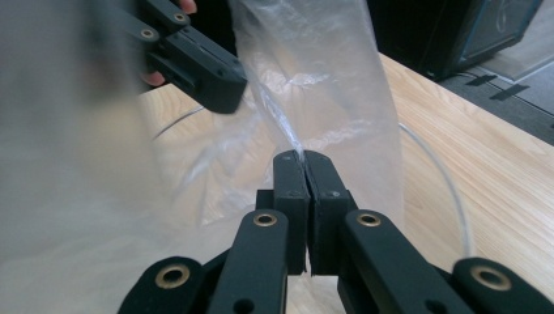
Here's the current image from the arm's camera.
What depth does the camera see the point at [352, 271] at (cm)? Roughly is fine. 7 cm.
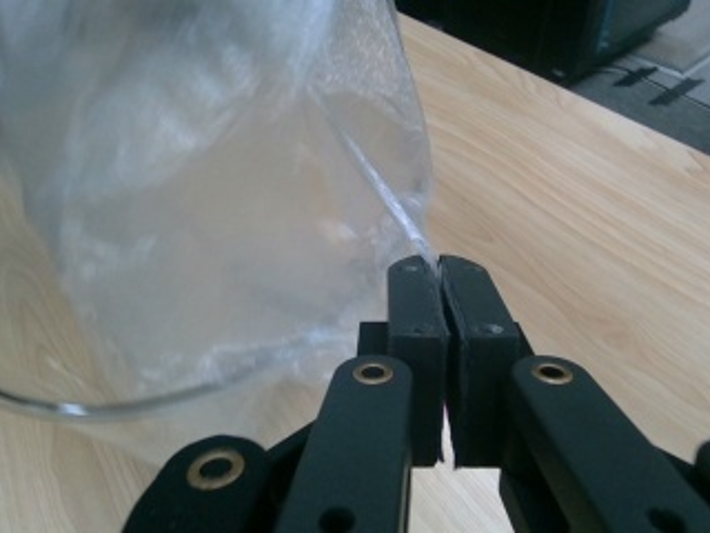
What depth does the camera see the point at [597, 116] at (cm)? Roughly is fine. 40 cm.
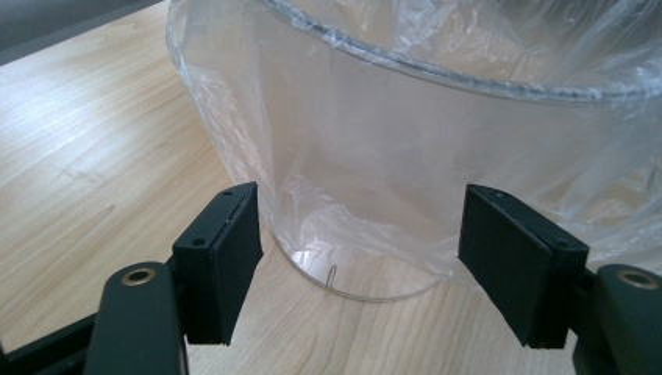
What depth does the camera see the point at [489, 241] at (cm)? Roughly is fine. 9 cm.
